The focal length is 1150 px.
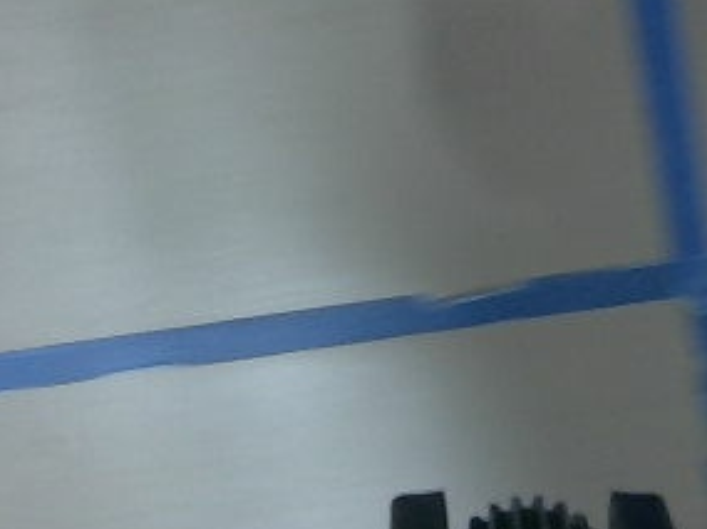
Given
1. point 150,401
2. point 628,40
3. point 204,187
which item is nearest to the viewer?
point 628,40

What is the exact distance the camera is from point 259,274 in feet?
0.887

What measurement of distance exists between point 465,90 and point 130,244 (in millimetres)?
85

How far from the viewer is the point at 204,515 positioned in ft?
0.968

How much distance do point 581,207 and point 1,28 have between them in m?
0.134

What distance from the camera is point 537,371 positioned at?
0.274 metres

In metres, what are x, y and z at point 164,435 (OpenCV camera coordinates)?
(-0.045, 0.041, 0.288)

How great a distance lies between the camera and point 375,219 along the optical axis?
263mm

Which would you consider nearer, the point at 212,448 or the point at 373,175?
the point at 373,175

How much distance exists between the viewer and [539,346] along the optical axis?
0.271 m

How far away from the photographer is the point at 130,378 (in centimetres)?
28.3

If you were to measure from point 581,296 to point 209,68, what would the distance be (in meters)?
0.099

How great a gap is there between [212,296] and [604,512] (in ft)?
0.358

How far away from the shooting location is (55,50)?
0.836 feet

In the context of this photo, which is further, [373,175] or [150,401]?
[150,401]

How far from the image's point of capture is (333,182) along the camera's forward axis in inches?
10.27

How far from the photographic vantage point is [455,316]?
10.64 inches

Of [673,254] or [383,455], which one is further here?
[383,455]

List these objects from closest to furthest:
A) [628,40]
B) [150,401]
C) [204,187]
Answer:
[628,40] → [204,187] → [150,401]

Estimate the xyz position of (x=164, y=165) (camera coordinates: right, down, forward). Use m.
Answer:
(-0.042, -0.023, 0.263)

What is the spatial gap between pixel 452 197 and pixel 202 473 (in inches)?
3.68

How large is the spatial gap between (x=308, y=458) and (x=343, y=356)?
1.13 inches

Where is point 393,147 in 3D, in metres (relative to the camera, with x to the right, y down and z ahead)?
(0.009, -0.026, 0.256)
